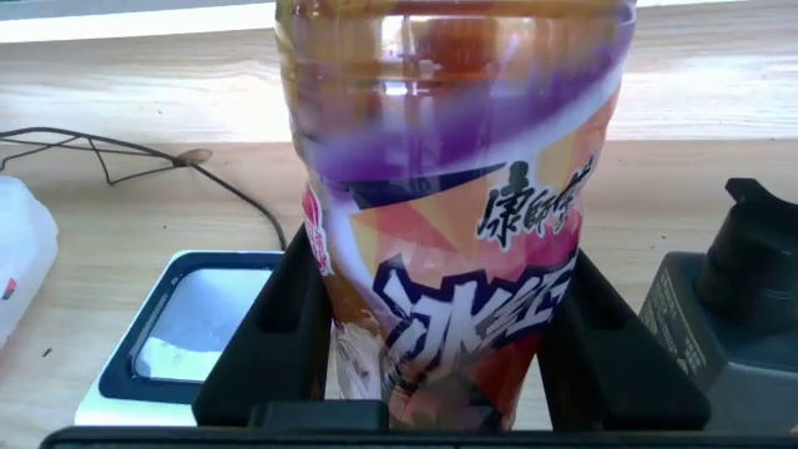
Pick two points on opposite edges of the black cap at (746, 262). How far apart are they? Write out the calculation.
Physical span ≈ 5.3 cm
Endpoints: (746, 178), (746, 327)
Apparent span = 327 − 178 = 149 px
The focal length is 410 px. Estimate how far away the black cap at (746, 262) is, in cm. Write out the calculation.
Depth = focal length × physical span / apparent span = 410 × 5.3 / 149 = 14.6 cm
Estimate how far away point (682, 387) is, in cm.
6.8
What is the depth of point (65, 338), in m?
0.296
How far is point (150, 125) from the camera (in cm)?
53.3
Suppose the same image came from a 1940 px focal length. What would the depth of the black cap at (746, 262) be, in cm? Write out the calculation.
Depth = focal length × physical span / apparent span = 1940 × 5.3 / 149 = 69.0 cm
